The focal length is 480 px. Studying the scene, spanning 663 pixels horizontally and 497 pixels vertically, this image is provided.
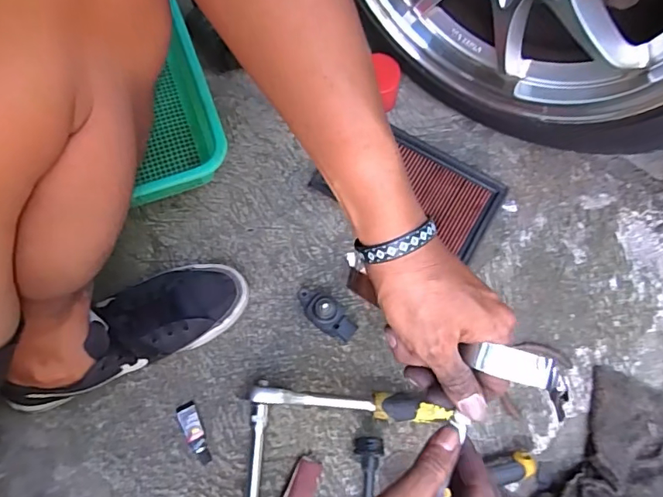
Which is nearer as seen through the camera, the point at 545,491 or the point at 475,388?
the point at 475,388

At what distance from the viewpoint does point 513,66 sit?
1.923 ft

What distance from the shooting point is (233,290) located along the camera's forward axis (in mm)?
584

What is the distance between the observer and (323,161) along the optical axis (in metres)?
0.29

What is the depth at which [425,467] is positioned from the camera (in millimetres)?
291

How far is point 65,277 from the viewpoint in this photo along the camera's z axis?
323 millimetres

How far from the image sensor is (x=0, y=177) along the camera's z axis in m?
0.24

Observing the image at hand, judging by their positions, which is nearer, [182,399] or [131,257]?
[182,399]

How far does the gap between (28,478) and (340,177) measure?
0.49 m

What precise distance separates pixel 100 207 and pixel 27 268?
0.235 feet

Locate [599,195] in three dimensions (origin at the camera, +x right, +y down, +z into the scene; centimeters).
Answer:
(37.3, -7.4, 66.5)

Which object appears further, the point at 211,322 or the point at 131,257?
the point at 131,257

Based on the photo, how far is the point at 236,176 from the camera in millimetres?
673

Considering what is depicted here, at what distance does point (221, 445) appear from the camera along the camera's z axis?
1.797ft

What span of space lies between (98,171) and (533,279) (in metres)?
0.54

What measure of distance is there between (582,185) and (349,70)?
0.54 metres

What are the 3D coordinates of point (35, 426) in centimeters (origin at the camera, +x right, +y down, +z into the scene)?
(-32.6, 19.7, 54.2)

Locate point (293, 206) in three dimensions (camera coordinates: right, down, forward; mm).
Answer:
(-52, -57, 661)

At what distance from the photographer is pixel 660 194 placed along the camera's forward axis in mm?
660

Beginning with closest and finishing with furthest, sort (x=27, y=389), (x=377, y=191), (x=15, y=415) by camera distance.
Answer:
(x=377, y=191) → (x=27, y=389) → (x=15, y=415)

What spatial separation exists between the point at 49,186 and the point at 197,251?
377 mm

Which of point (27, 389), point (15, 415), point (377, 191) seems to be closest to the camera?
point (377, 191)

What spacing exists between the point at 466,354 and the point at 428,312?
0.05 m
